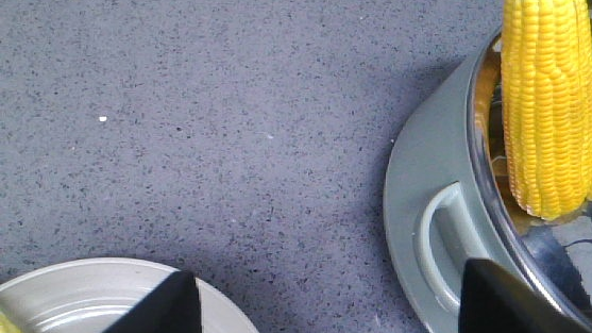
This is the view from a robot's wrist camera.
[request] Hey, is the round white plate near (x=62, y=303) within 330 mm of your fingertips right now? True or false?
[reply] True
